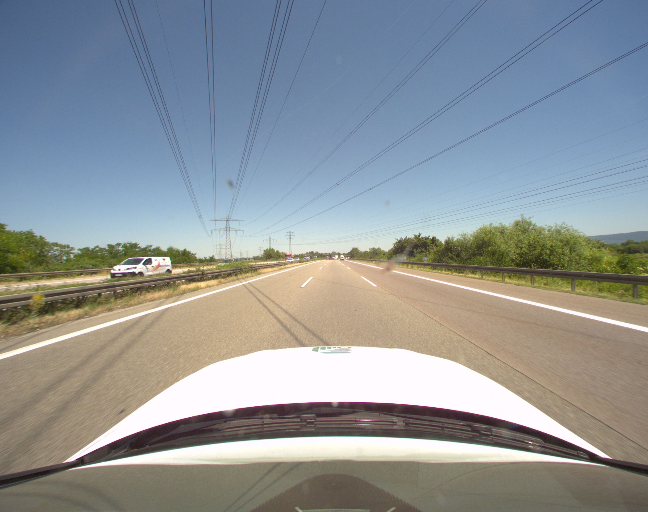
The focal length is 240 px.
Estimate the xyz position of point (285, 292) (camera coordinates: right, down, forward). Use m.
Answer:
(-1.93, 1.66, 10.83)

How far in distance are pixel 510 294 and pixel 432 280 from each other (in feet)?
20.2

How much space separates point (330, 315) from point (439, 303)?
3.72 m

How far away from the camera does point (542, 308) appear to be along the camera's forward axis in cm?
678

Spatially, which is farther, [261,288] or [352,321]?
[261,288]

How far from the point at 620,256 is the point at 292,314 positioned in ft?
83.9

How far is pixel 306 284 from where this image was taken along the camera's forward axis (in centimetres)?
1365

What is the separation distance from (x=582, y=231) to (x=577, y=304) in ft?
73.9

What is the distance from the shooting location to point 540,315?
602 centimetres

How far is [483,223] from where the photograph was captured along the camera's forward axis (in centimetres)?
2564

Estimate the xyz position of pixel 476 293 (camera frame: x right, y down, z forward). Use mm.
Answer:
(5846, 1509, 9585)

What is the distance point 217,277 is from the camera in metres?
16.6

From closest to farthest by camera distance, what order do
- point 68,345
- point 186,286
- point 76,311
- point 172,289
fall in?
point 68,345, point 76,311, point 172,289, point 186,286

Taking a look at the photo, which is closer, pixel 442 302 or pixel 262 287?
pixel 442 302

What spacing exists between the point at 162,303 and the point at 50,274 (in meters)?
24.2

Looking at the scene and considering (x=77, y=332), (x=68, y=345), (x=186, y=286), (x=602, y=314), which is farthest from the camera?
(x=186, y=286)

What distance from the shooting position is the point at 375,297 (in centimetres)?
913

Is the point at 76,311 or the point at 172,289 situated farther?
the point at 172,289

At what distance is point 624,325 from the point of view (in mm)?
5263

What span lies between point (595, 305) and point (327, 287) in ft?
30.3

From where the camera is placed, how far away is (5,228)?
21.7 metres

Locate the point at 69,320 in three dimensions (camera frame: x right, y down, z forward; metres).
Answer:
(-6.85, 1.73, 6.42)

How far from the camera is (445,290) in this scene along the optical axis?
10.6 meters
